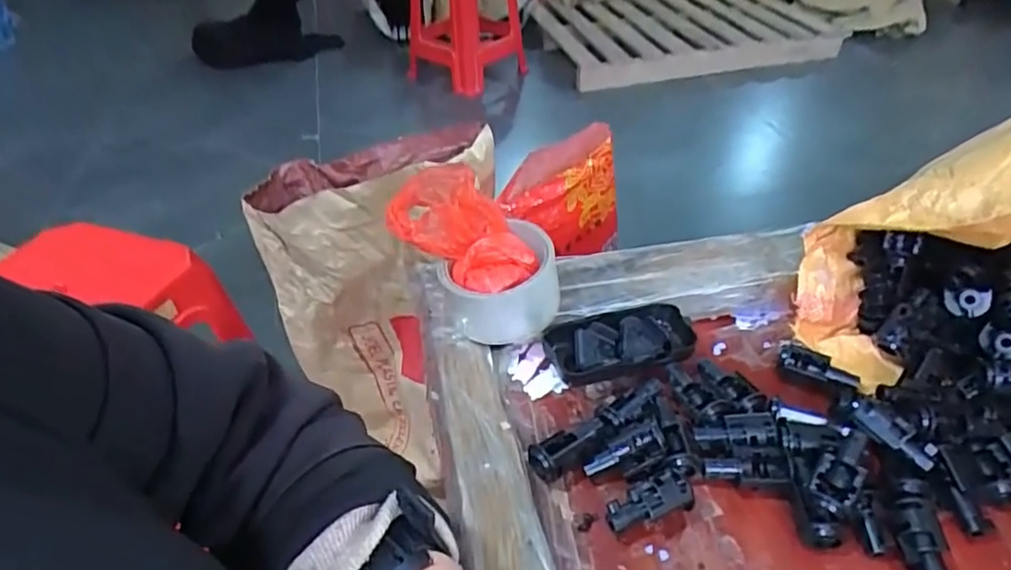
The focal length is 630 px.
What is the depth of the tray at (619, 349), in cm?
47.0
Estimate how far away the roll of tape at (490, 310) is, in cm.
47.8
